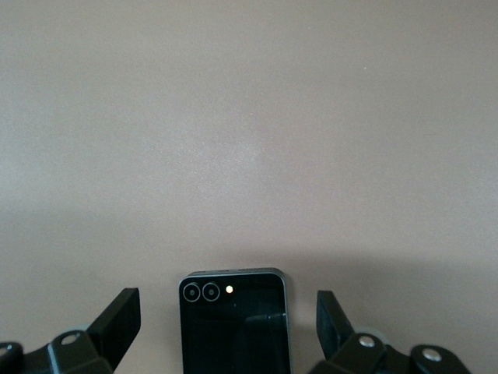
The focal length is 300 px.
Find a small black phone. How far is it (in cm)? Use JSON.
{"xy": [234, 319], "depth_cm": 19.9}
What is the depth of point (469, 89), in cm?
20.5
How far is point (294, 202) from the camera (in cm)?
21.3
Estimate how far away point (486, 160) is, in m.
0.20
